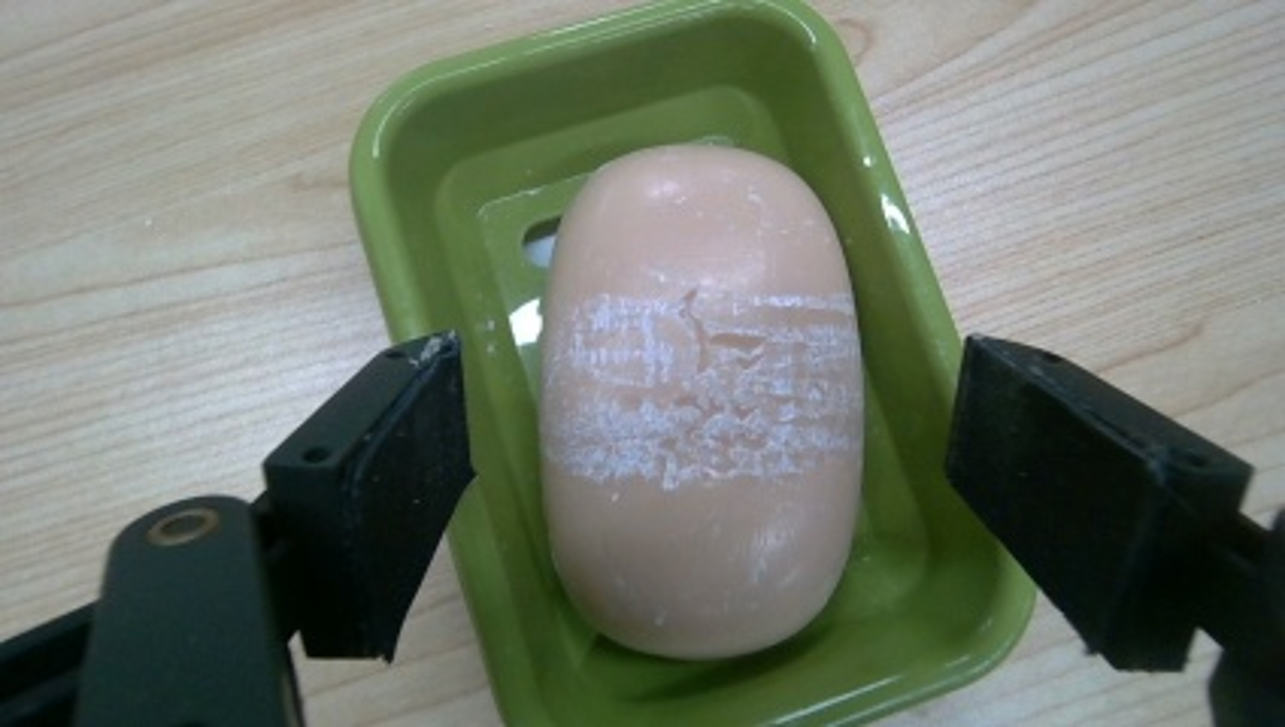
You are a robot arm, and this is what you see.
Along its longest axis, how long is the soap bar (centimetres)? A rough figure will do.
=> 9 cm
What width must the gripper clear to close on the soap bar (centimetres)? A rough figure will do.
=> 5 cm
